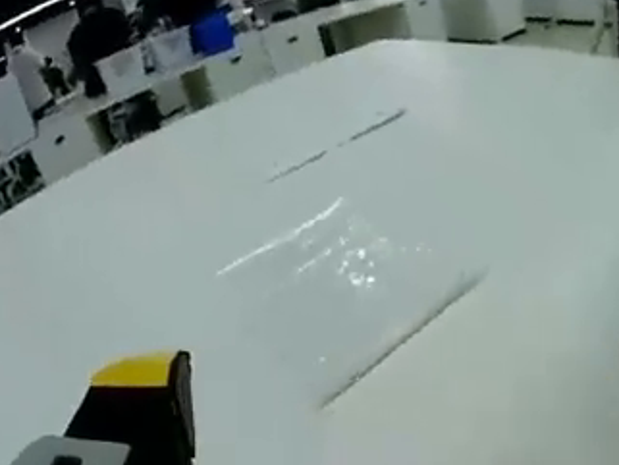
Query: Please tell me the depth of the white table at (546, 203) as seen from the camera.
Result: 25.7 centimetres.
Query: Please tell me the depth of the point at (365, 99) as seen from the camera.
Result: 50.7 centimetres.
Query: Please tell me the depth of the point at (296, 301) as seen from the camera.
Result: 33.1 centimetres.
